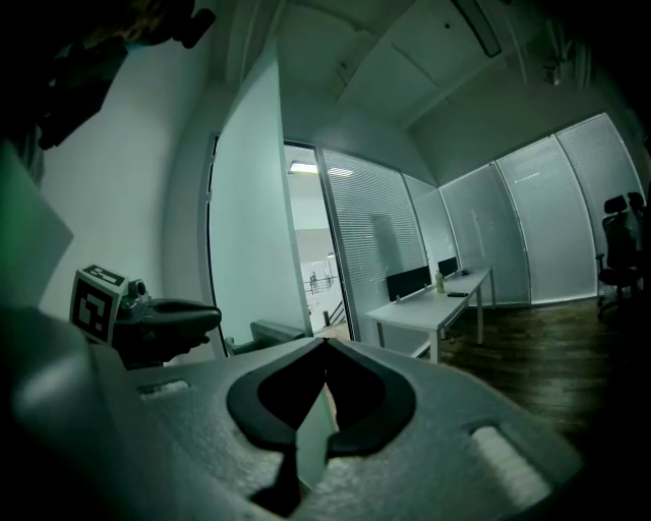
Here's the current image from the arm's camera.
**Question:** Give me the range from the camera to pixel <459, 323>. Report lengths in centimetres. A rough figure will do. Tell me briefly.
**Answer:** Pixel <459, 323> has a depth from the camera of 177cm.

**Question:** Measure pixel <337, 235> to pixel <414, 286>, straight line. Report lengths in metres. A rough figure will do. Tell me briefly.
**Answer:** The segment joining pixel <337, 235> and pixel <414, 286> has a length of 0.99m.

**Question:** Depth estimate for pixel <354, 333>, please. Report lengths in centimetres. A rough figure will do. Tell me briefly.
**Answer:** Pixel <354, 333> is at a depth of 112cm.

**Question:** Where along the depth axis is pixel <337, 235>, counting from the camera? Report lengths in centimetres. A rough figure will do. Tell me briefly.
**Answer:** The distance from the camera to pixel <337, 235> is 119cm.

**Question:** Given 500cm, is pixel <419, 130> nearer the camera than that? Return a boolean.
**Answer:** True

